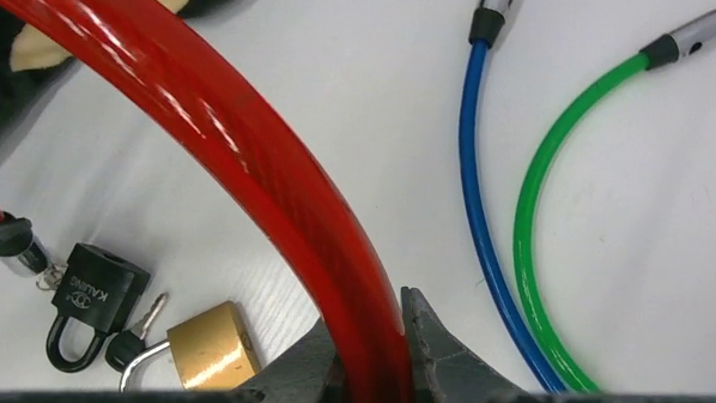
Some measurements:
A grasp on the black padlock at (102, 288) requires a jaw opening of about 5.5 centimeters.
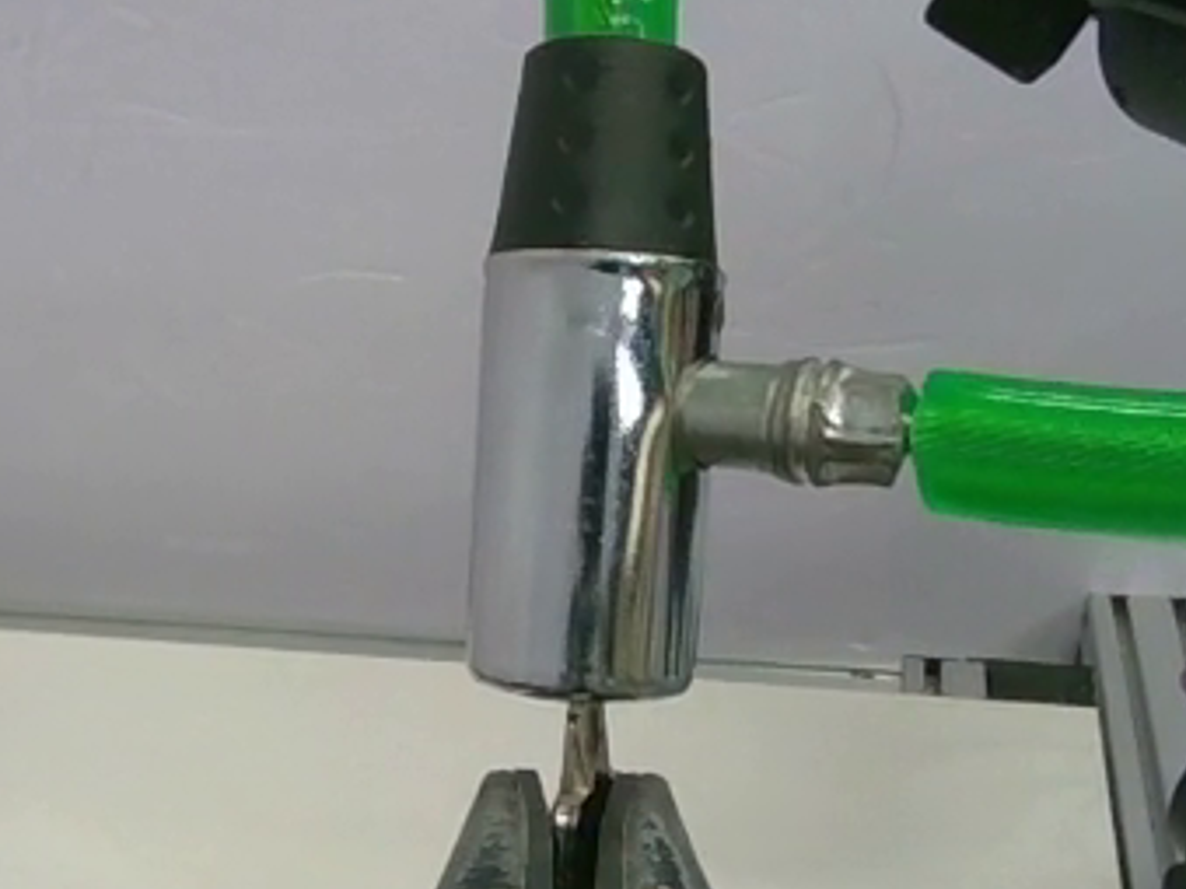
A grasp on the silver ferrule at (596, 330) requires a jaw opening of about 1.9 centimeters.
